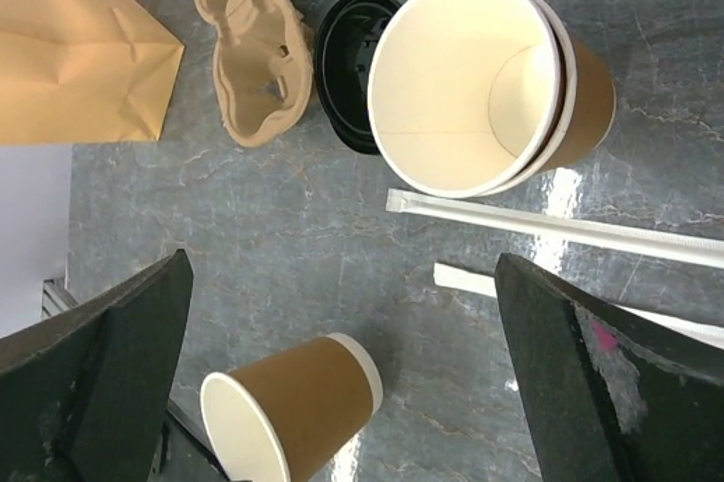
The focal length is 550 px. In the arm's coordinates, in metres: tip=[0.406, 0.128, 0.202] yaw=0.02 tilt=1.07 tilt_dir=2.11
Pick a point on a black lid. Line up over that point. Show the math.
Black lid: pixel (350, 31)
Going straight down, the gripper lands at: (584, 231)
Offset right in the picture ≈ -0.126 m
Offset up in the picture ≈ 0.122 m
Picture right, in the arm's axes = (cos(yaw), sin(yaw)) = (cos(0.02), sin(0.02)) = (1.000, 0.020)
Picture up, in the arm's axes = (-sin(yaw), cos(yaw)) = (-0.020, 1.000)
Move = offset right * picture right + offset up * picture up = -0.126 * (1.000, 0.020) + 0.122 * (-0.020, 1.000) = (-0.128, 0.119) m
New position = tip + move = (0.406, 0.128) + (-0.128, 0.119) = (0.278, 0.247) m
Distance to move = sqrt((-0.128)^2 + 0.119^2) = 0.175 m
Lined up before the move (within 0.02 m)? 0.175 >= 0.02, so no
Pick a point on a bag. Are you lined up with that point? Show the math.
Bag: pixel (31, 50)
Going straight down, the gripper lands at: (584, 231)
Offset right in the picture ≈ -0.408 m
Offset up in the picture ≈ 0.145 m
Picture right, in the arm's axes = (cos(yaw), sin(yaw)) = (cos(0.02), sin(0.02)) = (1.000, 0.020)
Picture up, in the arm's axes = (-sin(yaw), cos(yaw)) = (-0.020, 1.000)
Move = offset right * picture right + offset up * picture up = -0.408 * (1.000, 0.020) + 0.145 * (-0.020, 1.000) = (-0.411, 0.137) m
New position = tip + move = (0.406, 0.128) + (-0.411, 0.137) = (-0.005, 0.265) m
Distance to move = sqrt((-0.411)^2 + 0.137^2) = 0.433 m
Lined up (within 0.02 m)? 0.433 >= 0.02, so no
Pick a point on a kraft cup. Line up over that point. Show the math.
Kraft cup: pixel (283, 414)
Going straight down, the gripper lands at: (584, 231)
Offset right in the picture ≈ -0.129 m
Offset up in the picture ≈ -0.100 m
Picture right, in the arm's axes = (cos(yaw), sin(yaw)) = (cos(0.02), sin(0.02)) = (1.000, 0.020)
Picture up, in the arm's axes = (-sin(yaw), cos(yaw)) = (-0.020, 1.000)
Move = offset right * picture right + offset up * picture up = -0.129 * (1.000, 0.020) + (-0.100) * (-0.020, 1.000) = (-0.127, -0.103) m
New position = tip + move = (0.406, 0.128) + (-0.127, -0.103) = (0.279, 0.025) m
Distance to move = sqrt((-0.127)^2 + (-0.103)^2) = 0.164 m
Lined up before the move (within 0.02 m)? 0.164 >= 0.02, so no
